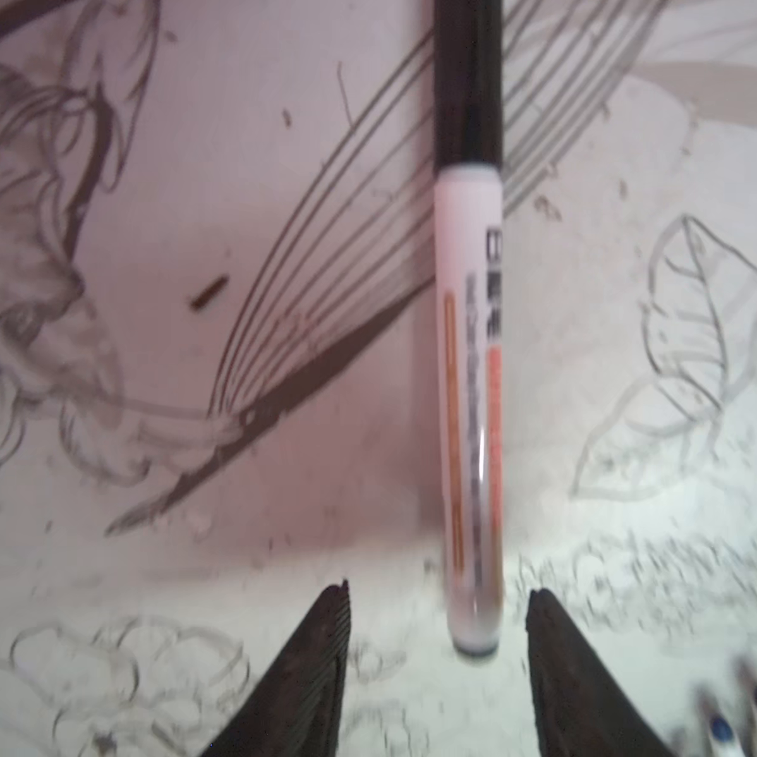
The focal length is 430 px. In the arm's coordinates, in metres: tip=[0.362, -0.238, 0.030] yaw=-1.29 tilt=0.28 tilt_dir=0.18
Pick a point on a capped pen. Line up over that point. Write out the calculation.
Capped pen: pixel (469, 393)
Going straight down, the gripper lands at: (440, 583)
Gap right in the image ≈ 0.006 m
Gap up in the image ≈ 0.046 m
Image right, in the arm's axes = (cos(yaw), sin(yaw)) = (cos(-1.29), sin(-1.29)) = (0.277, -0.961)
Image up, in the arm's axes = (-sin(yaw), cos(yaw)) = (0.961, 0.277)
Move = gap right × image right + gap up × image up = 0.006 × (0.277, -0.961) + 0.046 × (0.961, 0.277) = (0.046, 0.007) m
Goal = tip + move = (0.362, -0.238) + (0.046, 0.007) = (0.408, -0.231) m
Distance to move = √(0.046² + 0.007²) = 0.047 m
Lined up before moving (within 0.02 m)? 0.047 ≥ 0.02, so no
